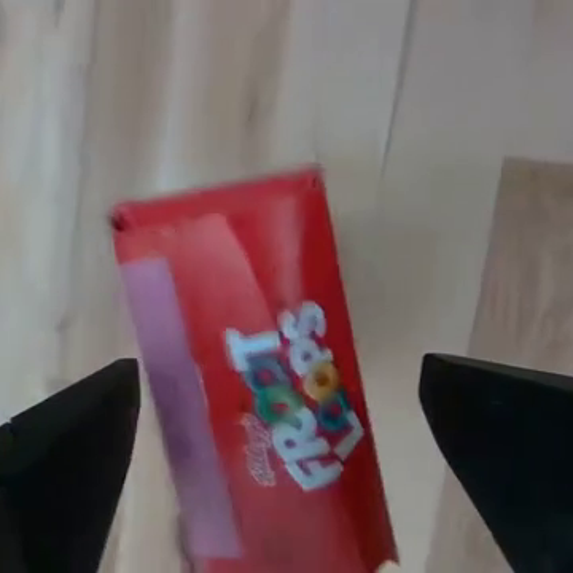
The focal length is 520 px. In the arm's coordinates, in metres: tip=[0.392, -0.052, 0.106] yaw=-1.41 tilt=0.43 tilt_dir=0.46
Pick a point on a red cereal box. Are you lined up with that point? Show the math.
Red cereal box: at (228, 245)
Where the gripper would land: (278, 380)
Offset right in the picture ≈ -0.010 m
Offset up in the picture ≈ 0.028 m
Picture right, in the arm's axes = (cos(yaw), sin(yaw)) = (cos(-1.41), sin(-1.41)) = (0.160, -0.987)
Picture up, in the arm's axes = (-sin(yaw), cos(yaw)) = (0.987, 0.160)
Move = offset right × picture right + offset up × picture up = -0.010 × (0.160, -0.987) + 0.028 × (0.987, 0.160) = (0.026, 0.014) m
Goal = tip + move = (0.392, -0.052) + (0.026, 0.014) = (0.418, -0.038) m
Length of the move = √(0.026² + 0.014²) = 0.030 m
Lined up (within 0.02 m)? 0.030 ≥ 0.02, so no
